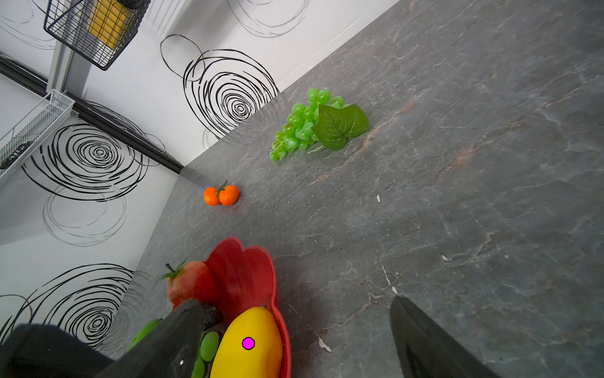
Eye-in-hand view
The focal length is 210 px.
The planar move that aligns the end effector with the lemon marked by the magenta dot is 0.041 m left and 0.118 m down.
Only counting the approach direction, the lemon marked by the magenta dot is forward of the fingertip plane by 0.051 m.
